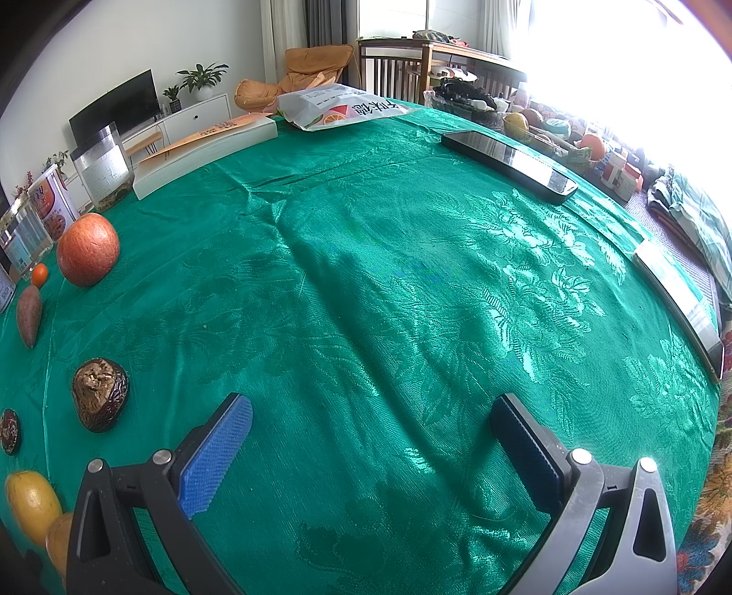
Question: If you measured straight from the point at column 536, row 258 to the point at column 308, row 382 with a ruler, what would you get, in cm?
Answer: 16.2 centimetres

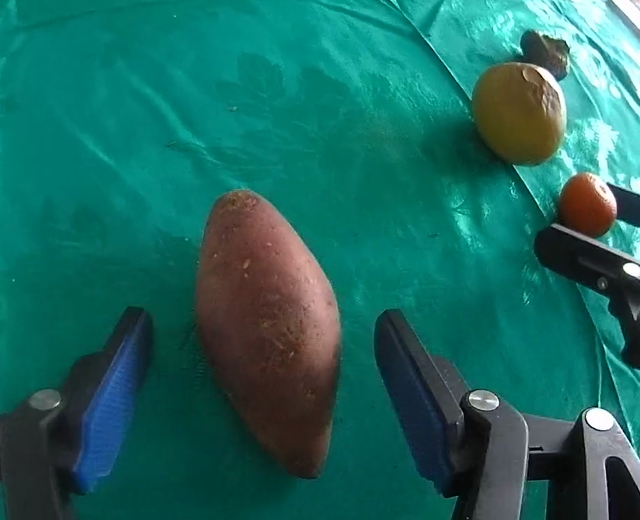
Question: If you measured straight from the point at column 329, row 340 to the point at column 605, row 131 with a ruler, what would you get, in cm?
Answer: 27.7 centimetres

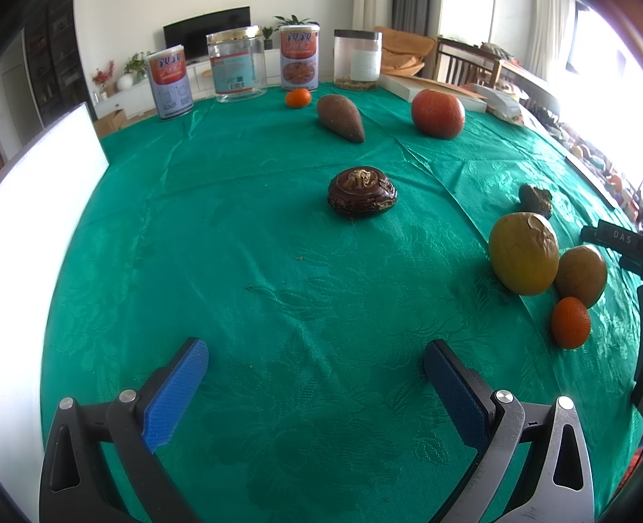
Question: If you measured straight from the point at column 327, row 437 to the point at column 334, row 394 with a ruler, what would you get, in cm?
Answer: 1.9 centimetres

